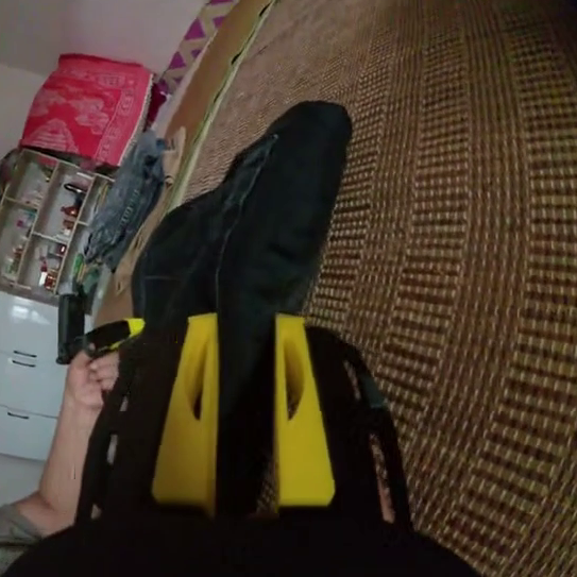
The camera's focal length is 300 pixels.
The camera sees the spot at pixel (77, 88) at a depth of 2.11 m.
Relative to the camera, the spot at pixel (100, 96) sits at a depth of 2.22 m.
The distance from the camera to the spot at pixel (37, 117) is 2.02 m.
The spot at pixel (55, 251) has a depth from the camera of 2.56 m.
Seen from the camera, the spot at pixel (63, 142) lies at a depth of 2.19 m.
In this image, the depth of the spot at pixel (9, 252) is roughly 2.26 m.
